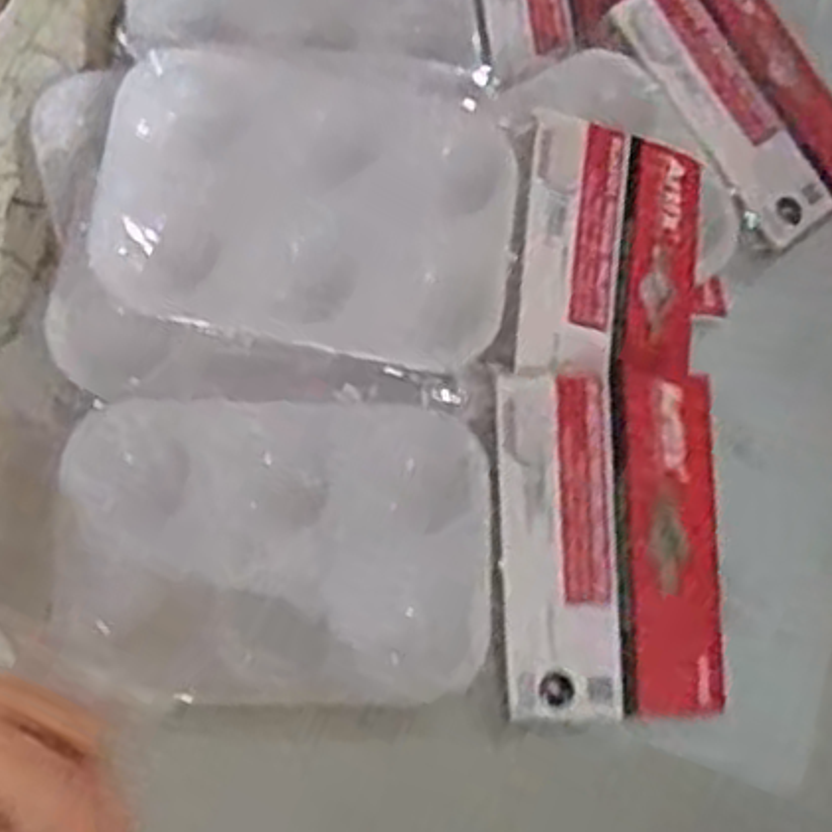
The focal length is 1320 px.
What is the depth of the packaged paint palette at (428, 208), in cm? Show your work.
Opposite edges: (98, 164), (698, 281)
Physical size ~ 18.9 cm
Size in the image = sqrt((698 - 98)**2 + (281 - 164)**2) = 611 px
Distance = focal length * physical size / size in the image = 1320 * 18.9 / 611 = 40.8 cm
